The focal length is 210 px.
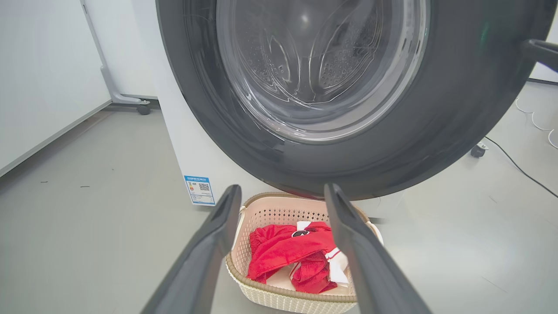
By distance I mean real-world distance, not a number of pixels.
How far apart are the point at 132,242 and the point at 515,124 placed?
5.695 feet

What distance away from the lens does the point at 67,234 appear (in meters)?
0.440

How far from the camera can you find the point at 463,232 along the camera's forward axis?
0.550m

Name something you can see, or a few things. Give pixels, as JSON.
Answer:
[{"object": "basket", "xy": [279, 209]}, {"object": "caster", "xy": [478, 150]}, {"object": "floor cable", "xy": [518, 166]}]

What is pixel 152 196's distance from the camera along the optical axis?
57.0 centimetres

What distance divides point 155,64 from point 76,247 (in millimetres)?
414

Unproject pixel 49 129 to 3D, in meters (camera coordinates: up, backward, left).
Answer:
(0.121, -0.661, 0.751)

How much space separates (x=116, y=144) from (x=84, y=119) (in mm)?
211

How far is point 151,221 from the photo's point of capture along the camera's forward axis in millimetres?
515

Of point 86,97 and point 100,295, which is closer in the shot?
point 100,295

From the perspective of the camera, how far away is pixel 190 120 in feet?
1.264

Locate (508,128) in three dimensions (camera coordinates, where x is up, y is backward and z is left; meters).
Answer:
(0.194, -1.027, -1.163)

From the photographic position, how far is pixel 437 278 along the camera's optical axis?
45.2cm

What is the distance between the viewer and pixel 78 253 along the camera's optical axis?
419mm

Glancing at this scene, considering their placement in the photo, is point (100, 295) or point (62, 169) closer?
point (100, 295)

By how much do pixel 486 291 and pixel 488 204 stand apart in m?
0.319

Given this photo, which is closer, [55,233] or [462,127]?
[462,127]

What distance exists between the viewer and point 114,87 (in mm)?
858
